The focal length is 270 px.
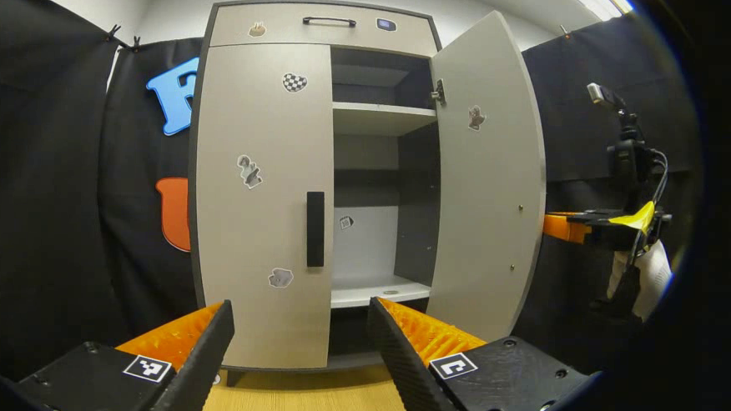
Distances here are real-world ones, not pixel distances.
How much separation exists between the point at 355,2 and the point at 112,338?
4.648ft

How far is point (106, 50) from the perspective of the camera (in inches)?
17.65

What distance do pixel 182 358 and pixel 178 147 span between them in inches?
36.94

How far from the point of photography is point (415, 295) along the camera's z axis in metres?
0.57

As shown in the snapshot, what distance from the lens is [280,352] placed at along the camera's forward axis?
0.47 meters

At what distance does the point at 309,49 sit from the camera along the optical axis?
0.42 metres

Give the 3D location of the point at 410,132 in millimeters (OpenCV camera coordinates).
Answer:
(127, -214, 683)

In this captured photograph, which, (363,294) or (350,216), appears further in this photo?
(350,216)

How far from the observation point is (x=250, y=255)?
0.42m

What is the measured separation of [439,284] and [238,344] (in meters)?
0.44

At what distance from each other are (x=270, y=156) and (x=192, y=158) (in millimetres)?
137

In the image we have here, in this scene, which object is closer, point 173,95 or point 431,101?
point 431,101

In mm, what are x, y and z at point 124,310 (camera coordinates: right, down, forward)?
(-881, 503, 638)

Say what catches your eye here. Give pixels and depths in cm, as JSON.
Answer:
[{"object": "grey shoe cabinet", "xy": [321, 25], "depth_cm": 42.6}]

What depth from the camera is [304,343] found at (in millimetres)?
485

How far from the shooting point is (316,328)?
487 mm

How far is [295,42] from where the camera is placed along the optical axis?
0.41m

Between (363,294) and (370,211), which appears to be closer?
(363,294)
